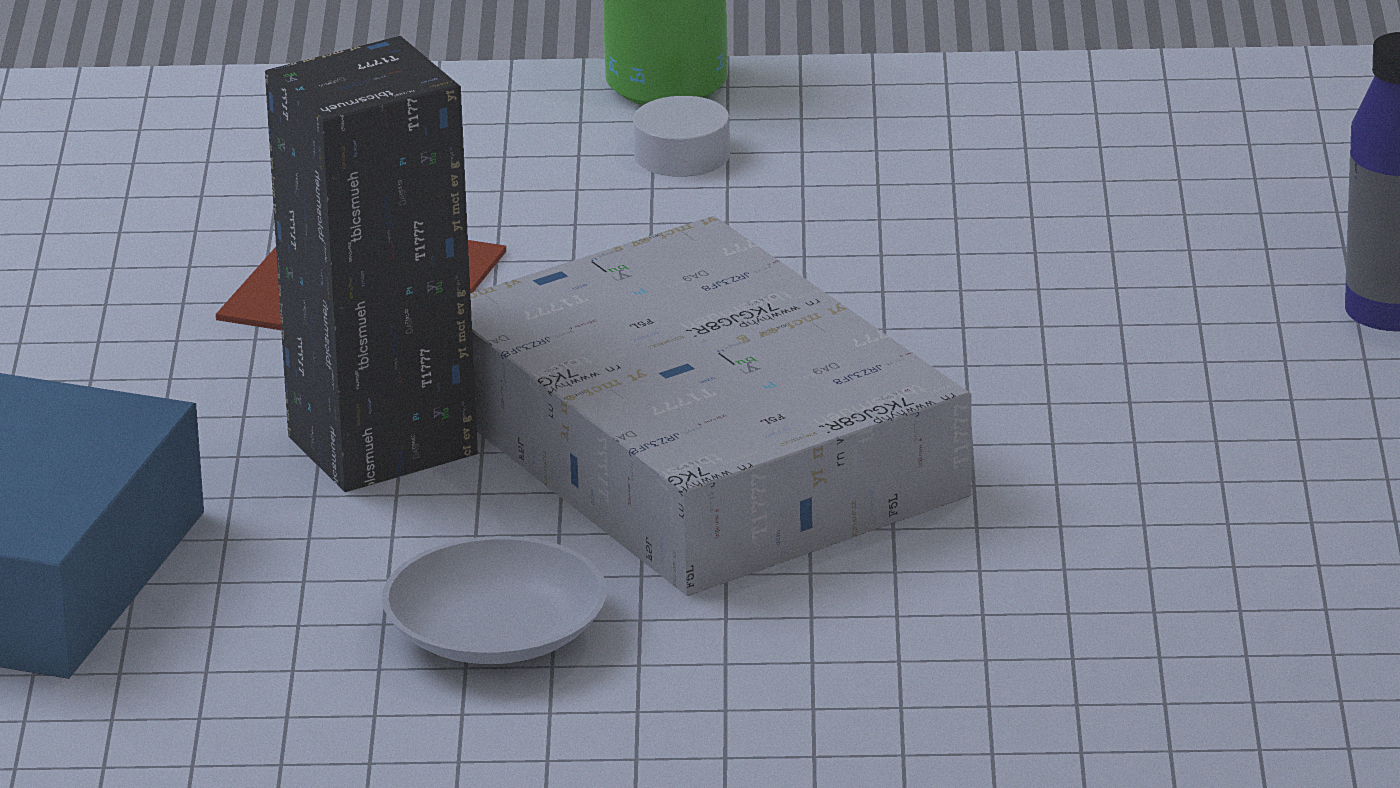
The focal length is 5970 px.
[request] what is distance of the spot at (x=595, y=33) to the camera
Measure in m. Just the number.
[reply] 5.14
[request] Given 1 m, is the spot at (x=1073, y=637) nearer the camera than that? Write 1 for yes and 0 for no.
[reply] 0
[request] What's the depth to the cylinder @ (x=681, y=136) in m? Just the number.
[reply] 2.98
[request] Guess how far the box @ (x=372, y=261) is from the lens. Measure in m. Just the number.
[reply] 2.67
[request] i need the depth for the bowl @ (x=494, y=598)
Measure in m. Just the number.
[reply] 2.63
